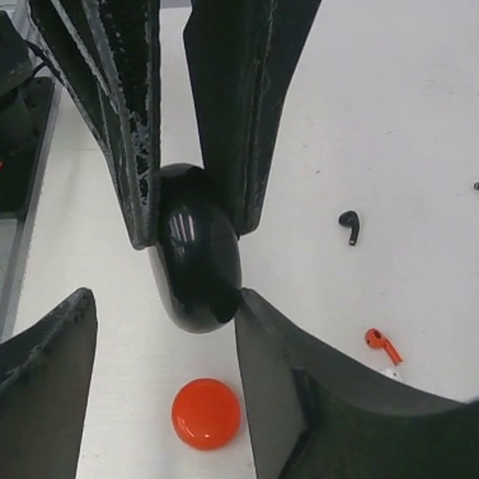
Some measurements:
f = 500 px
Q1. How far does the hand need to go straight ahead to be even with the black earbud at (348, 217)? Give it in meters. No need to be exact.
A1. about 0.21 m

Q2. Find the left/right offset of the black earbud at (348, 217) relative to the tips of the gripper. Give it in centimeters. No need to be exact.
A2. 16 cm right

